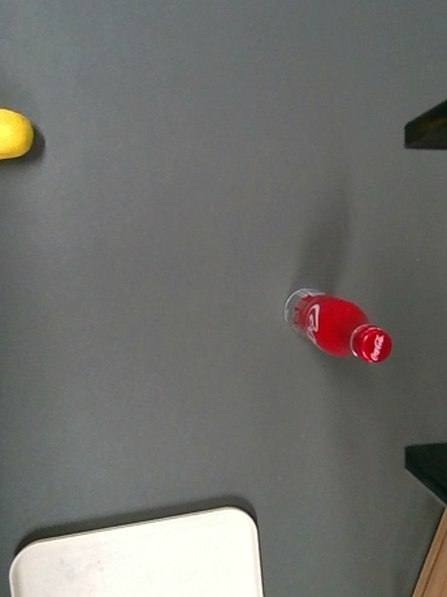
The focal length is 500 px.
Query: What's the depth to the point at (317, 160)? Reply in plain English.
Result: The point at (317, 160) appears at a camera distance of 56.8 cm.
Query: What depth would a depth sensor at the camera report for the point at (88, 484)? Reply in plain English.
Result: The camera is separated from the point at (88, 484) by 57.0 cm.
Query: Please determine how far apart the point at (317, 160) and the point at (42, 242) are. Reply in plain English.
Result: The direct distance between the point at (317, 160) and the point at (42, 242) works out to 31.9 cm.
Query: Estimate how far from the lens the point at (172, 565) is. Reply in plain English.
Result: Relative to the camera, the point at (172, 565) sits at a depth of 59.1 cm.
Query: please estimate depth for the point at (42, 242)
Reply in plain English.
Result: The distance between the camera and the point at (42, 242) comes out to 53.7 cm.
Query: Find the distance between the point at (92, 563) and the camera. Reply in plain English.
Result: The point at (92, 563) lies at roughly 57.9 cm from the camera.
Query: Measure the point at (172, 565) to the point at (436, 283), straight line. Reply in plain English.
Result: Going straight from the point at (172, 565) to the point at (436, 283) covers 45.5 cm.
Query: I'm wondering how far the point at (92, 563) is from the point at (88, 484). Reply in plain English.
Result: As the crow flies, the point at (88, 484) to the point at (92, 563) is 9.1 cm.
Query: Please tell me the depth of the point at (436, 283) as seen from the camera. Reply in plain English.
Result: Along the camera's viewing axis, the point at (436, 283) is 60.3 cm out.
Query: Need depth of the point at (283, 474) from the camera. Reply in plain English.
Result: The depth of the point at (283, 474) is 60.0 cm.
